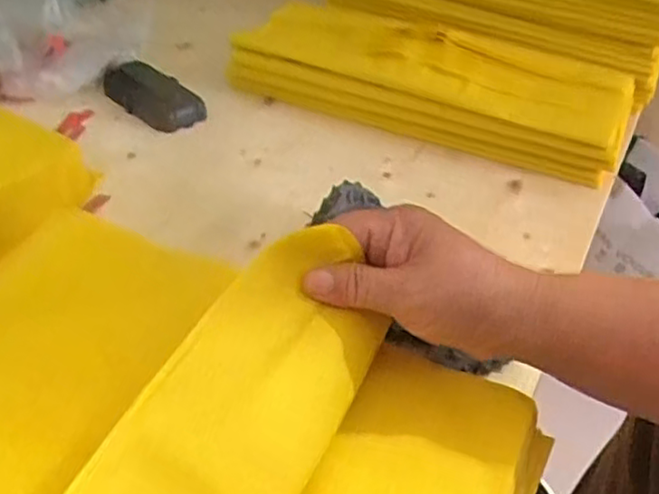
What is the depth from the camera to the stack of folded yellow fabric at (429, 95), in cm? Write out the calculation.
Opposite edges: (235, 35), (623, 139)
Actual size across the view ≈ 39.4 cm
Apparent size = √((623 - 235)² + (139 - 35)²) = 402 px
Focal length ≈ 670 px
Depth = focal length × actual size / apparent size = 670 × 39.4 / 402 = 65.7 cm
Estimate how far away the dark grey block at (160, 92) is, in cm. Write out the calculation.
Opposite edges: (109, 67), (197, 123)
Actual size across the view ≈ 9.8 cm
Apparent size = √((197 - 109)² + (123 - 67)²) = 104 px
Depth = focal length × actual size / apparent size = 670 × 9.8 / 104 = 63.1 cm
